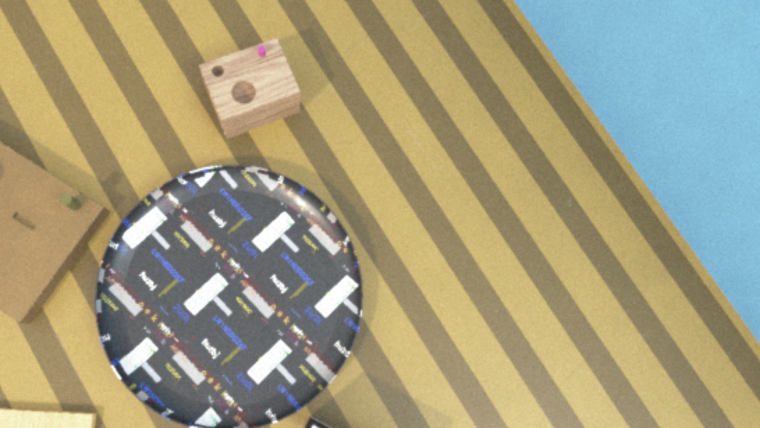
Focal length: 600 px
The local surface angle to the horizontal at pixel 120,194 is 0 degrees.
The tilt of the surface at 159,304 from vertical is 90 degrees.
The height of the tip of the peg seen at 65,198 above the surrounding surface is 2 centimetres.
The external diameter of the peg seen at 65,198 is 1 centimetre.
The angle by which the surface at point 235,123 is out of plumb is 1 degree.
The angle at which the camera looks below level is 75 degrees.
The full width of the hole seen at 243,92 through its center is 2 centimetres.
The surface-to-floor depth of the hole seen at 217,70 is 1 centimetre.
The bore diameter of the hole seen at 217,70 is 1 centimetre.
